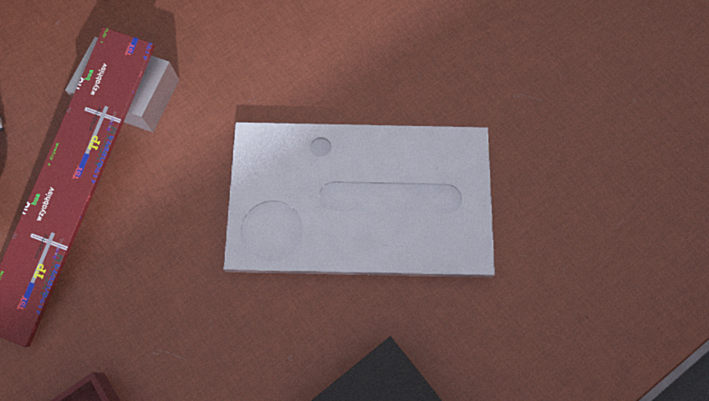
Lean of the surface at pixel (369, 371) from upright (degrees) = 90
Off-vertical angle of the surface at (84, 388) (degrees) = 6
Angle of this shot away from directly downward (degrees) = 17
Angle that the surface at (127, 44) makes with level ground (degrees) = 9
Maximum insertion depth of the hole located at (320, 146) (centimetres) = 0.5
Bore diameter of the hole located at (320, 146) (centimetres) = 1.8
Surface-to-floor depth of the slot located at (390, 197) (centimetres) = 0.4
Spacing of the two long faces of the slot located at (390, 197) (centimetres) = 2.5
